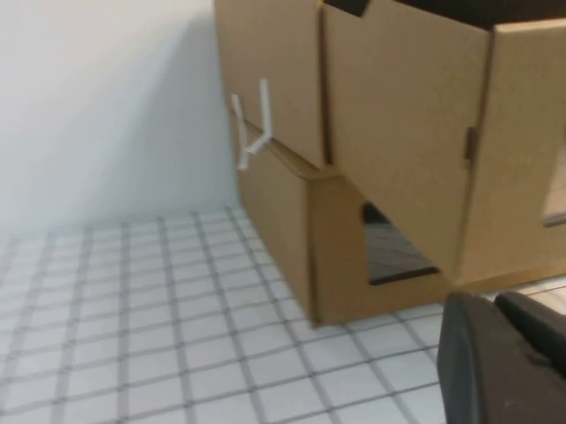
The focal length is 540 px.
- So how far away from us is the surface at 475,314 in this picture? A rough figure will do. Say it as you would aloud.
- One hundred three millimetres
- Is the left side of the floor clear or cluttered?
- clear
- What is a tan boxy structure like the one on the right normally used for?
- storing or holding things
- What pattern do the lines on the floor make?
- a grid of squares
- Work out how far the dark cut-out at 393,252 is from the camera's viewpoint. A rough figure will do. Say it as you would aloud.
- Four hundred eighty-nine millimetres
